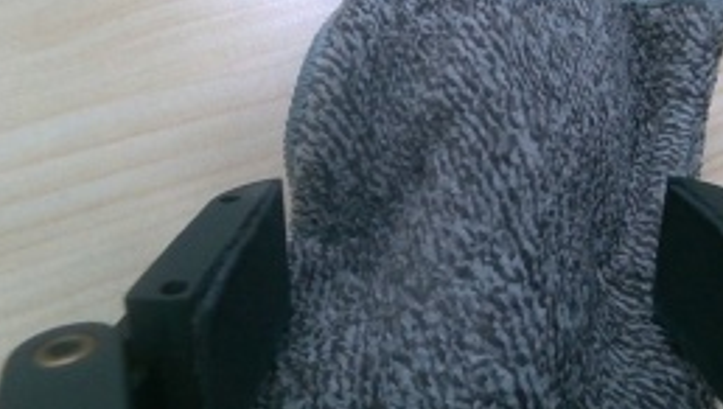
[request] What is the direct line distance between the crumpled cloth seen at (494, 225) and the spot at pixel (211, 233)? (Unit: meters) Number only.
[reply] 0.038
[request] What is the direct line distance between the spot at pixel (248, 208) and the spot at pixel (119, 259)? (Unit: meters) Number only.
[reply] 0.065
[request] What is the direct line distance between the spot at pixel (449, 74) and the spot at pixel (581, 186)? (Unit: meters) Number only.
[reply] 0.027
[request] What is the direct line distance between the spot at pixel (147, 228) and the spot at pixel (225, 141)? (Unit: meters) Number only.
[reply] 0.029
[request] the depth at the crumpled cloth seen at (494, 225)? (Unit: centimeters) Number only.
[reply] 8.5
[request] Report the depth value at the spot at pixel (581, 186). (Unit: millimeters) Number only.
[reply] 92
